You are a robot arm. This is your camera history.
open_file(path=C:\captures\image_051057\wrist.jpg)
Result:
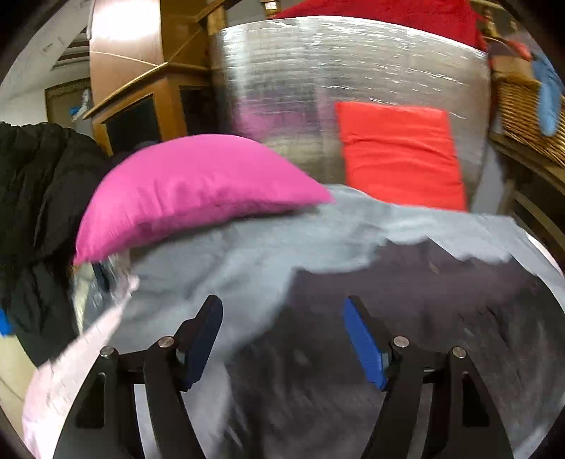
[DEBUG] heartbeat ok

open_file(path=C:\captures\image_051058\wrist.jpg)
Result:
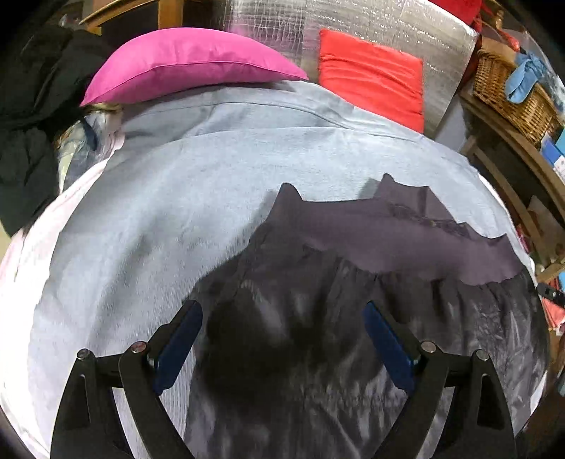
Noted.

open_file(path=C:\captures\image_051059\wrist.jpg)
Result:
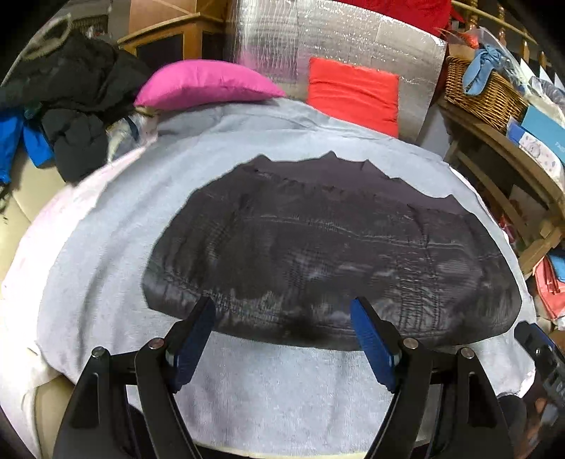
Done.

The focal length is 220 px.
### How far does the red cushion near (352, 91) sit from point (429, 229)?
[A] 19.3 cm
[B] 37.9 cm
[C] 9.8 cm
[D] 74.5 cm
D

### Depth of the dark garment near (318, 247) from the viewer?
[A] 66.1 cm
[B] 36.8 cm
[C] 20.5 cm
C

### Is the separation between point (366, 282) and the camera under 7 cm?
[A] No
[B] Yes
A

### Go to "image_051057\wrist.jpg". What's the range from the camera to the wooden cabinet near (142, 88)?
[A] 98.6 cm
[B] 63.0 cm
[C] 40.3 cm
C

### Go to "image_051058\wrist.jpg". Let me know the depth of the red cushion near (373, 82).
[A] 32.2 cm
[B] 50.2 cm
B

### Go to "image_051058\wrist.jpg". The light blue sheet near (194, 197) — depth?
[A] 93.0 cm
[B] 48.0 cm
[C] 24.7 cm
C

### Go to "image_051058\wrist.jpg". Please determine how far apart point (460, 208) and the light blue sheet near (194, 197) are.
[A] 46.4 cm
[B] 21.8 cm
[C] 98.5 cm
A

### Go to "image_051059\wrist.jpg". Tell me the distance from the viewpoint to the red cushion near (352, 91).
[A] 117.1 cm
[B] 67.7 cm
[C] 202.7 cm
B

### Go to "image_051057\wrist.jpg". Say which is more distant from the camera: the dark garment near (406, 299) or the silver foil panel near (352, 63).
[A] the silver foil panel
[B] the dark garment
A

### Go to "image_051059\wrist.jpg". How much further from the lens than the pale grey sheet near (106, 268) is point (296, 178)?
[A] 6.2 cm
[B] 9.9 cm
B

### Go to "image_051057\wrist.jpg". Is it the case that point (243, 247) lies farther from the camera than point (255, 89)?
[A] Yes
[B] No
B

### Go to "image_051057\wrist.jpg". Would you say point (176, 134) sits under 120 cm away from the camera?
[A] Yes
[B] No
A

